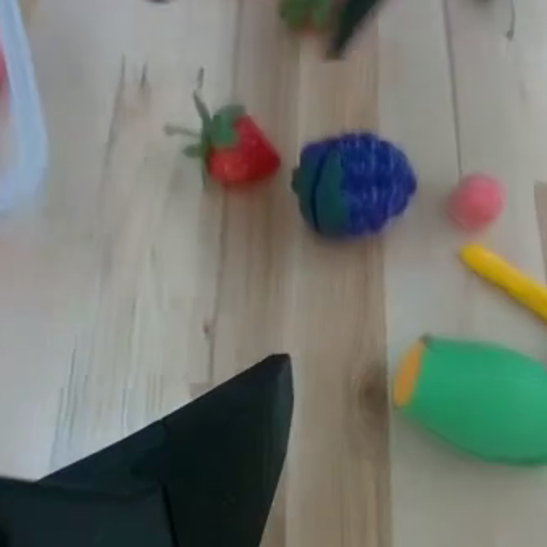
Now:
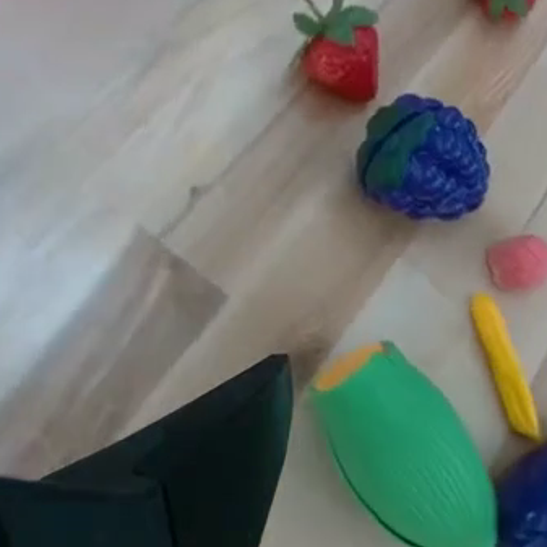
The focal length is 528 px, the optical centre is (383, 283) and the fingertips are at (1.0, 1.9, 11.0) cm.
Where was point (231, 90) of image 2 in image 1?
[176, 242]
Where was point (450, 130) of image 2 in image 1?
[355, 152]
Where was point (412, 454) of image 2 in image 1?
[497, 402]
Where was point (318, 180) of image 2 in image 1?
[287, 253]
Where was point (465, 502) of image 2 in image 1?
out of view
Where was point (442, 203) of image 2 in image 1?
[389, 206]
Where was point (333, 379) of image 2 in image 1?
[404, 391]
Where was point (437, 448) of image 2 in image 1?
[512, 385]
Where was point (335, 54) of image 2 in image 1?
[232, 156]
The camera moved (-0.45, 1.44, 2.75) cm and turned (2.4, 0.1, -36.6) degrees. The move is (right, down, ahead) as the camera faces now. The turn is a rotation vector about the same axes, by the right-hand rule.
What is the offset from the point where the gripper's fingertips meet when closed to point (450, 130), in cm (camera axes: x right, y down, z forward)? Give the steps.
In image 1: (355, 152)
Lens distortion: small
Without the rotation = (355, 152) rotated by (-2.4, -0.1, 36.6) degrees = (430, 183)
Shift in y = 183 - 130 = 53 px
Pixels from centre = 183 - 283 = -100 px
Depth = (focal length * move down - pixels from centre * move ahead) / shift = (528 * 1.44 - (-100) * 2.75) / 53 = (760.32 - (-275)) / 53 = 1035.32 / 53 = 19.5 cm
Right of the camera = (x - centre x) * depth / focal length = (450 - 383) * 19.5 / 528 = 2.5 cm
Down from the camera = (y - centre y) * depth / focal length = (130 - 283) * 19.5 / 528 = -5.7 cm
Offset = (right, down, depth) - fingertips = (2.5, -5.7, 19.5) - (1.0, 1.9, 11.0) = (1.5, -7.6, 8.5) cm
If I closed now, would that point be between the fingertips? no
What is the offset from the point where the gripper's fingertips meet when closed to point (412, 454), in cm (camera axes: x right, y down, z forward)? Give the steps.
In image 1: (497, 402)
Lens distortion: small
Without the rotation = (497, 402) rotated by (-2.4, -0.1, 36.6) degrees = (396, 469)
Shift in x = 396 - 412 = -16 px
Pixels from centre = 396 - 383 = 13 px
Depth = (focal length * move right - pixels from centre * move ahead) / shift = (528 * (-0.45) - 13 * 2.75) / (-16) = (-237.6 - 35.75) / (-16) = -273.35 / (-16) = 17.1 cm
Right of the camera = (x - centre x) * depth / focal length = (412 - 383) * 17.1 / 528 = 0.9 cm
Down from the camera = (y - centre y) * depth / focal length = (454 - 283) * 17.1 / 528 = 5.5 cm
Offset = (right, down, depth) - fingertips = (0.9, 5.5, 17.1) - (1.0, 1.9, 11.0) = (-0.1, 3.6, 6.1) cm
If I closed now, would that point be between the fingertips? no
